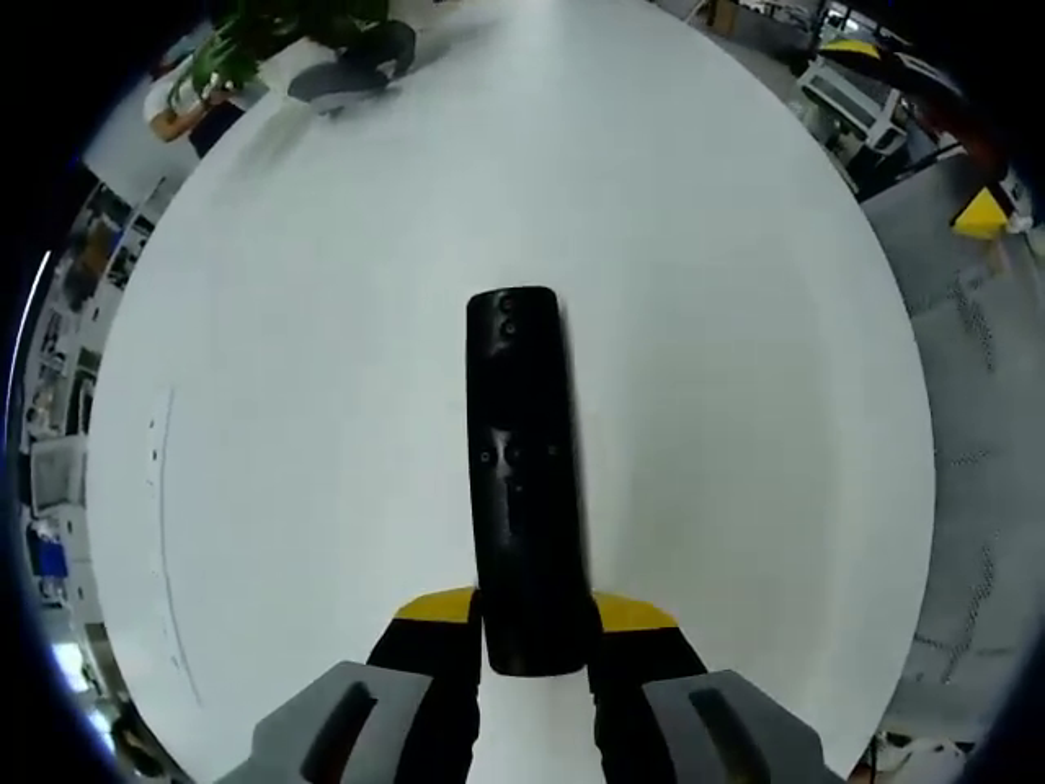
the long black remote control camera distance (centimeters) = 11.2
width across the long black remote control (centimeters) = 3.7
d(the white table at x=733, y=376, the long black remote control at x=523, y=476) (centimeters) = 10.4
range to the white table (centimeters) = 13.8
